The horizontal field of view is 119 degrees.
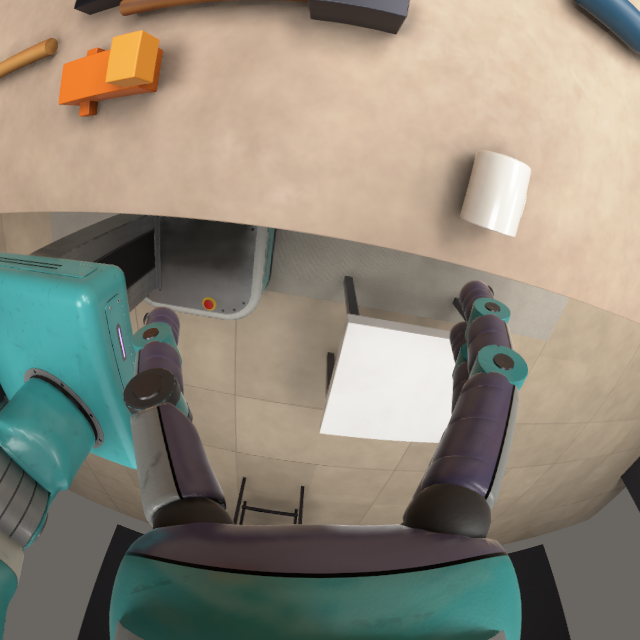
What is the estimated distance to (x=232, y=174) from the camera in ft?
1.087

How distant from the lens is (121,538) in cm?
273.4

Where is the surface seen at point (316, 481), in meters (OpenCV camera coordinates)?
(-0.023, 1.069, 1.858)

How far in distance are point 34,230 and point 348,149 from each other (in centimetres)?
166.5

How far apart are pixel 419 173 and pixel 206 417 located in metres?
1.623

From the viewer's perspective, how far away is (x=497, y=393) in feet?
0.197

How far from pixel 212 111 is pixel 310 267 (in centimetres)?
84.8

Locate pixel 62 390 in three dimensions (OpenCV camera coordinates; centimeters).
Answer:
(-31.6, 8.6, 28.0)

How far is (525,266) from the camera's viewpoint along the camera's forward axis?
37.3 cm

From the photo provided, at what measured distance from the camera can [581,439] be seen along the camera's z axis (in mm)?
1732

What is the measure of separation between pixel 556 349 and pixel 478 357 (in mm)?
1735

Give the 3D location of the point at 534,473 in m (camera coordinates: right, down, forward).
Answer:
(1.786, 1.278, 1.920)

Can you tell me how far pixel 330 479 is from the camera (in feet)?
6.038

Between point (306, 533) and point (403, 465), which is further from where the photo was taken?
point (403, 465)

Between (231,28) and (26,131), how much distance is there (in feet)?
1.230

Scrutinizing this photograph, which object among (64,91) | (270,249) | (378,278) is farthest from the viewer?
(378,278)

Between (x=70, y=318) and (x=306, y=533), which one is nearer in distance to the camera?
(x=306, y=533)

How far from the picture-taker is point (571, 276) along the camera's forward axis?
1.229 feet

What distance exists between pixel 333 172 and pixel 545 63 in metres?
0.343

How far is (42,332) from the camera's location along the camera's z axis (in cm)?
24.2

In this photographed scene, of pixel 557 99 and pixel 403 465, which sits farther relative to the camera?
pixel 403 465

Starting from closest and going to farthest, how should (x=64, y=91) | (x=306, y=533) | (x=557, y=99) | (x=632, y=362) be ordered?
(x=306, y=533) < (x=64, y=91) < (x=557, y=99) < (x=632, y=362)

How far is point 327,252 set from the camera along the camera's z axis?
110.3cm
